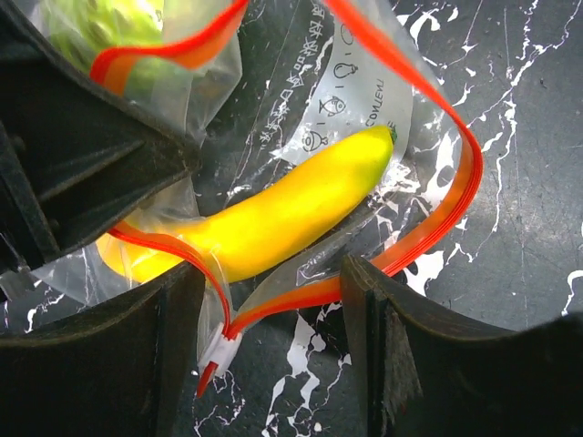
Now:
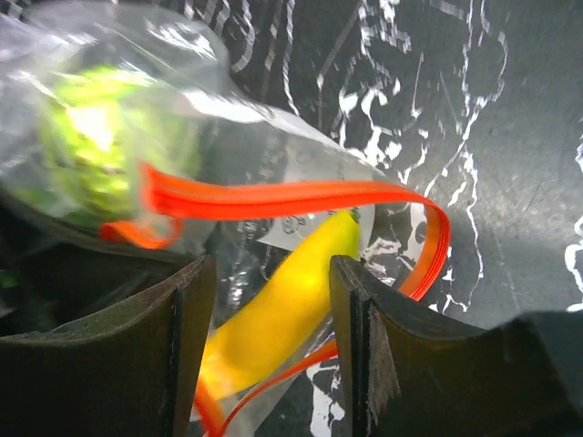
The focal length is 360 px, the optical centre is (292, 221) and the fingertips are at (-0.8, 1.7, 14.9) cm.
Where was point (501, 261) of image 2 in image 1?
[518, 217]
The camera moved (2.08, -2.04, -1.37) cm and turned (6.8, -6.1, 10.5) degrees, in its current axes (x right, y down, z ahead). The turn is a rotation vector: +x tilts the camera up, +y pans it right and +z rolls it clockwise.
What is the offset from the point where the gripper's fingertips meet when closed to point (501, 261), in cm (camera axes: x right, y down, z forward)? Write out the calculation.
Match in image 1: (518, 217)
Lens distortion: small
With the camera's turn undone = (518, 217) rotated by (-6.8, 6.1, -10.5) degrees = (574, 213)
Parallax in x = 574 - 501 = 73 px
Pixels from centre = 574 - 292 = 282 px
Depth = (focal length · move right - pixels from centre · move ahead) / parallax = (360 · 2.08 - 282 · (-1.37)) / 73 = (748.8 - (-386.34)) / 73 = 1135.14 / 73 = 15.5 cm
Right of the camera ≈ 9.1 cm
Down from the camera ≈ 1.8 cm
From the fingertips = (right, down, depth) - fingertips = (9.1, 1.8, 15.5) - (-0.8, 1.7, 14.9) = (9.9, 0.1, 0.6) cm
Between the fingers? no
